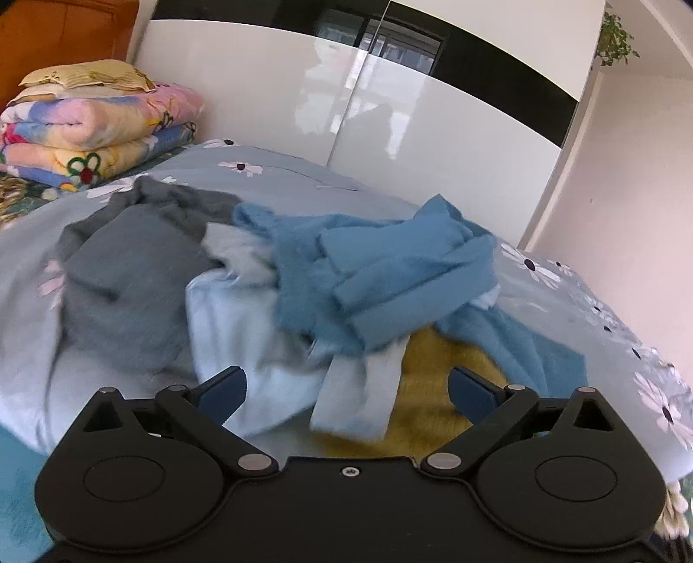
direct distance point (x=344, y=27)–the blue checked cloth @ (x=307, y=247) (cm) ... No blue checked cloth visible.
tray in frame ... Nope.
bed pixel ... (x=303, y=173)
